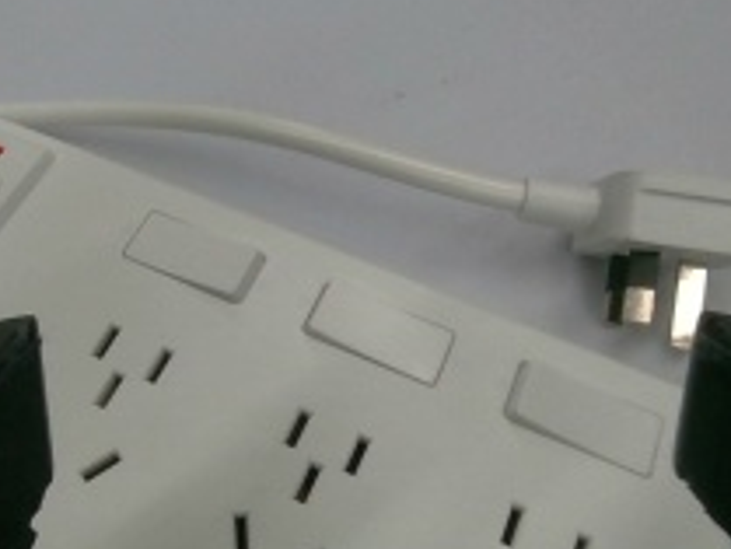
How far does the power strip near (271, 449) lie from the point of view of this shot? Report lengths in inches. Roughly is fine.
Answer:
6 in
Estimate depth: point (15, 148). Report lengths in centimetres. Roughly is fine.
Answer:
17 cm
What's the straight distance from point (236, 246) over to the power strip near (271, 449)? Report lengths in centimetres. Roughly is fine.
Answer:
5 cm
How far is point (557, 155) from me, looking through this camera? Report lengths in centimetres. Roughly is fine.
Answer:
22 cm
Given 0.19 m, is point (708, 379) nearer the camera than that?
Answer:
Yes
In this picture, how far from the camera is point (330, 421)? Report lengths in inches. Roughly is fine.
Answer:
6 in
